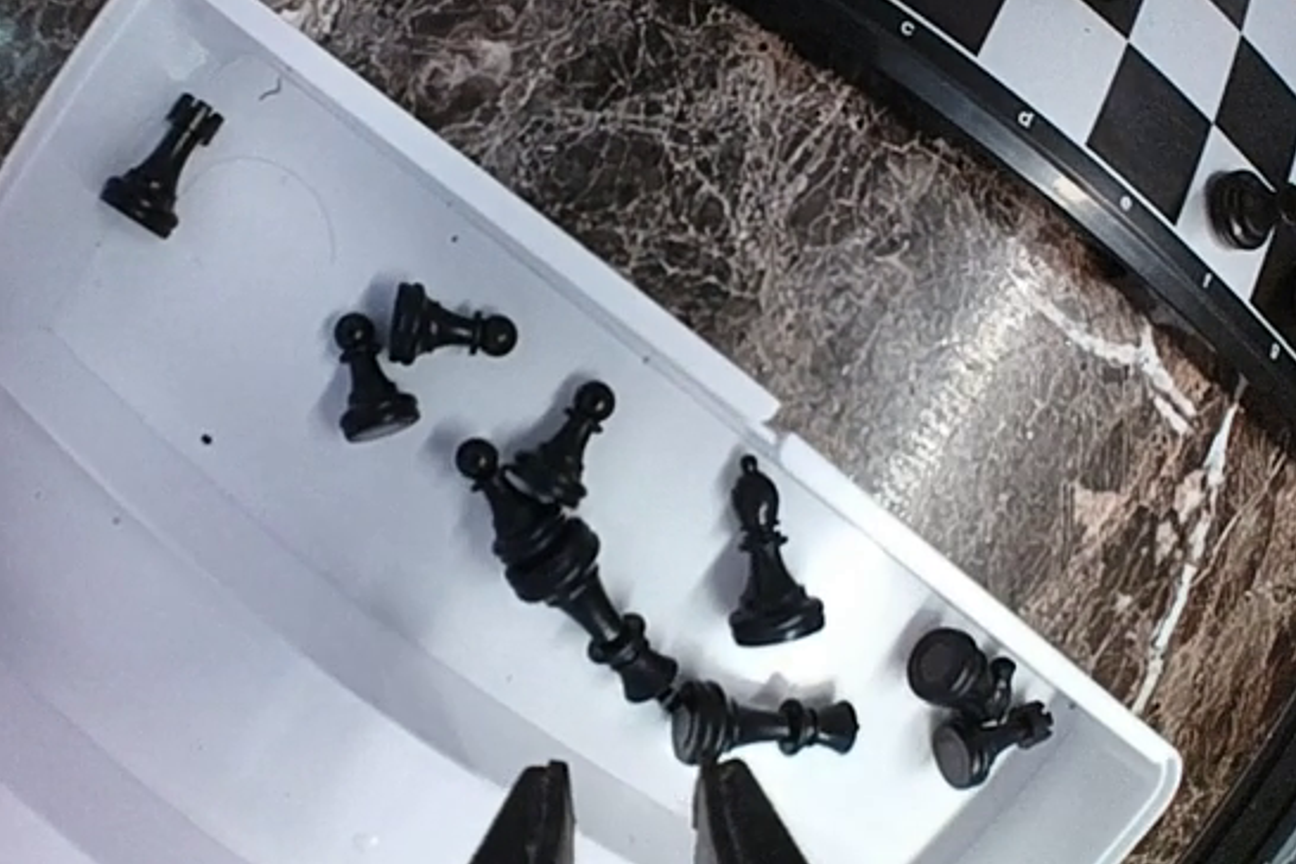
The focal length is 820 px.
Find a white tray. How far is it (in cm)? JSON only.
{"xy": [115, 575], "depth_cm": 15.6}
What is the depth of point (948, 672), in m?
0.157
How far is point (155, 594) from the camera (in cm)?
15.7
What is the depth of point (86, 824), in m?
0.136
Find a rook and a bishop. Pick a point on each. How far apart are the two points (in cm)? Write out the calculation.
Rook: at (162, 172), depth ~ 14.3 cm
Bishop: at (767, 551), depth ~ 15.6 cm
Gap across the image ~ 14.2 cm
Depth gap = 15.6 - 14.3 = 1.3 cm
Distance = sqrt(gap across the image**2 + depth gap**2) = sqrt(14.2**2 + 1.3**2) = 14.3 cm
